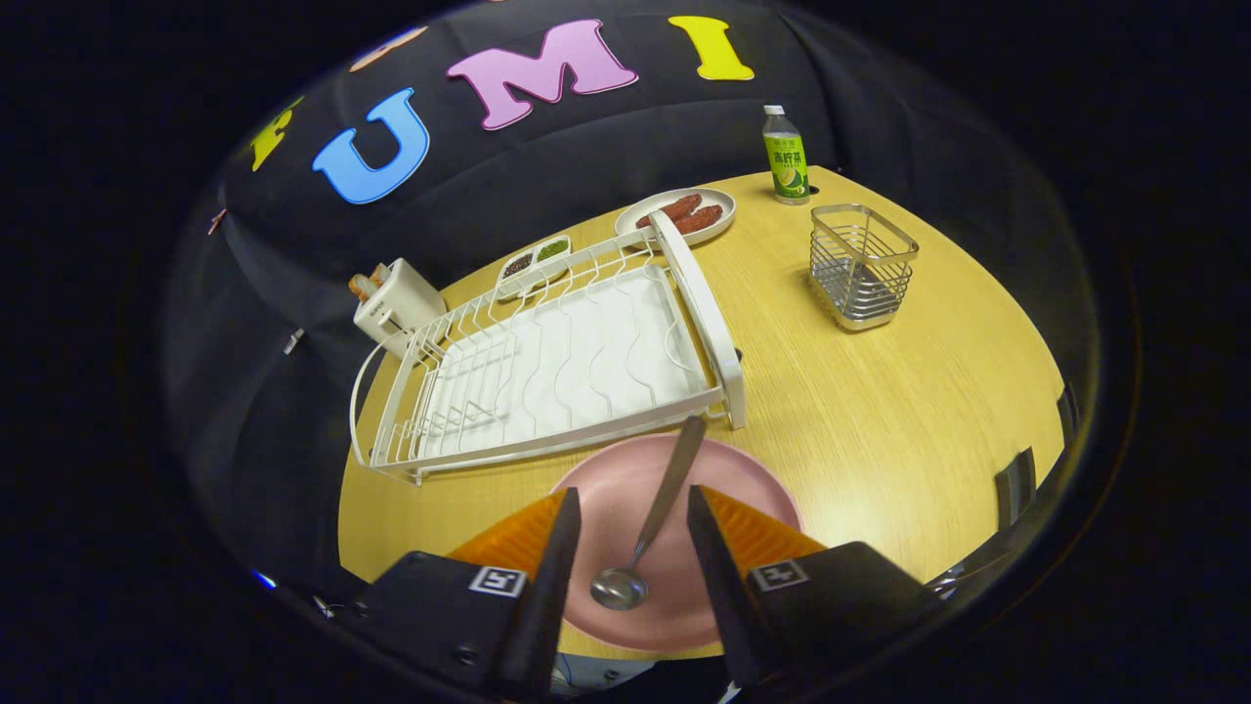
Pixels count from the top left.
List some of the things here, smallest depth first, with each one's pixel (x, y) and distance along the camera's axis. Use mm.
- metal spoon: [620, 588], 167 mm
- pink plate: [617, 485], 243 mm
- green bottle: [783, 142], 318 mm
- white divided dish: [603, 351], 352 mm
- white dish rack: [620, 336], 356 mm
- red sausage: [704, 217], 439 mm
- white divided dish: [625, 223], 508 mm

